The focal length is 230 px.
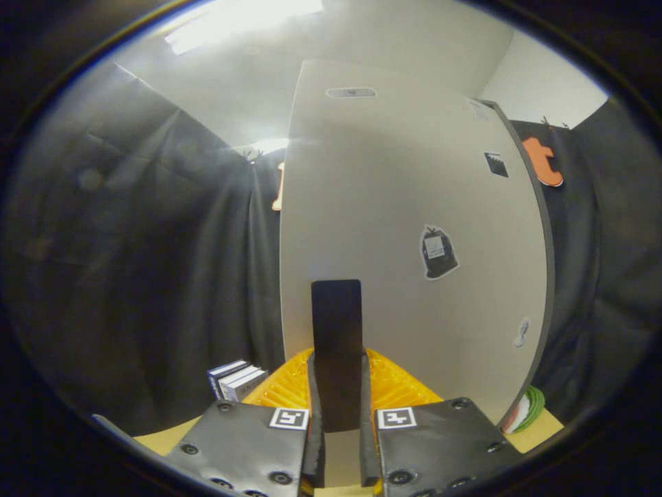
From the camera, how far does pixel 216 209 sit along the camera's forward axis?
2.874 feet

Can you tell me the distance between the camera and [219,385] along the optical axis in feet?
1.473

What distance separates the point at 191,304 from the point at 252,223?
0.535 meters

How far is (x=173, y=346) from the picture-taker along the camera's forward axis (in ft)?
1.828

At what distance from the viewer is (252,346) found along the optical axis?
35.97 inches

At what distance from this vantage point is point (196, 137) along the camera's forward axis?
2.473ft

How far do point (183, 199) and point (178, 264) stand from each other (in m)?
0.277

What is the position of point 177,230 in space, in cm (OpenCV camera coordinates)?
(-55.8, -8.2, 68.4)

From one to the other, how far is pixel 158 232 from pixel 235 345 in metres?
0.602

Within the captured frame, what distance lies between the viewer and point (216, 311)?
2.587 ft

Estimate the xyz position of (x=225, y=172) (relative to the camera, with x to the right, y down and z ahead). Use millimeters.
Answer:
(-506, -415, 936)

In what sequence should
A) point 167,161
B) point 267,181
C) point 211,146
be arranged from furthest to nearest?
point 267,181 → point 211,146 → point 167,161

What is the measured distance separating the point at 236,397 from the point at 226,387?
41mm

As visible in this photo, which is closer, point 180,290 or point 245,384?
point 245,384

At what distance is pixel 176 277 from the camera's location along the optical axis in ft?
2.135

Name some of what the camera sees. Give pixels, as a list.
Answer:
- black handle (336, 331)
- shoe cabinet door (409, 228)

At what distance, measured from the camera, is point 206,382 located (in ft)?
2.005

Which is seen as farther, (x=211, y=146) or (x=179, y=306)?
(x=211, y=146)
